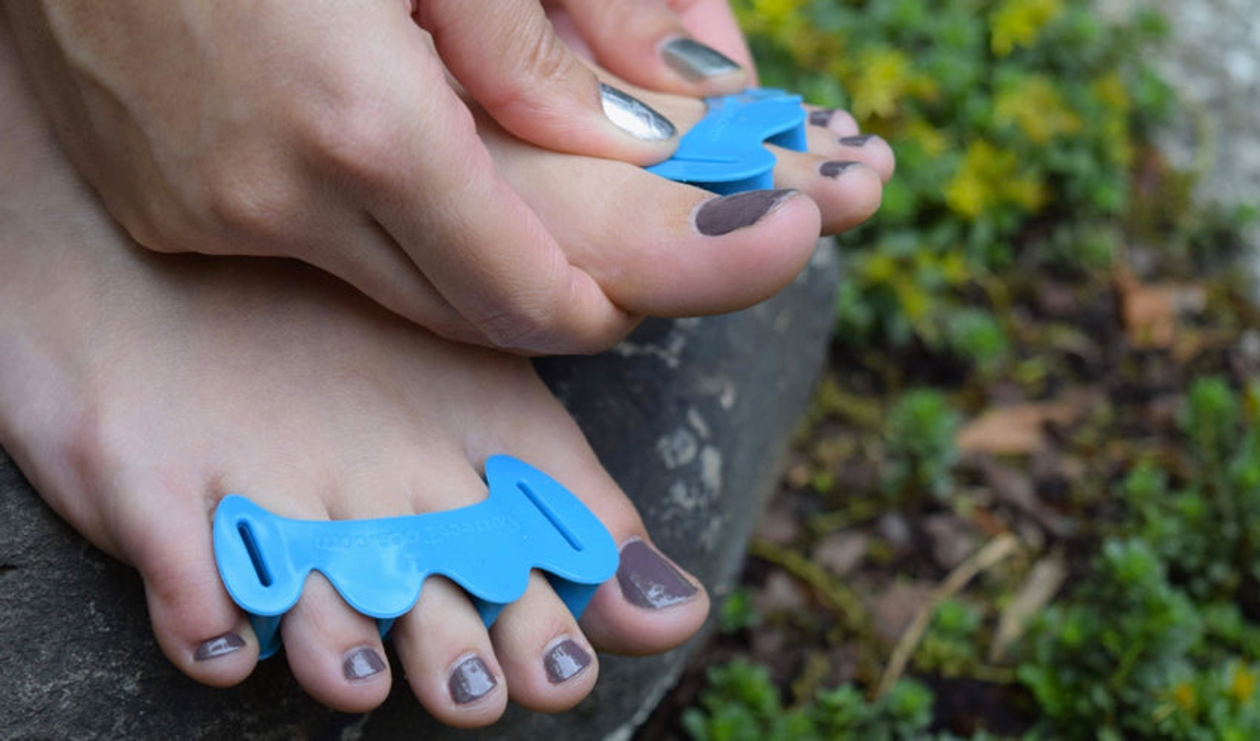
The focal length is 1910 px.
The twig located at (937, 597) is at a depth of 56.5 cm.
Of the pair the blue toe spacer located at (417, 553) and the dry brown leaf located at (1017, 427), the one farther out is the dry brown leaf.
The z-distance from the camera to the green plant located at (921, 445) is 58.3 cm.
The longest visible dimension of the dry brown leaf located at (1017, 427) is 4.5 cm.
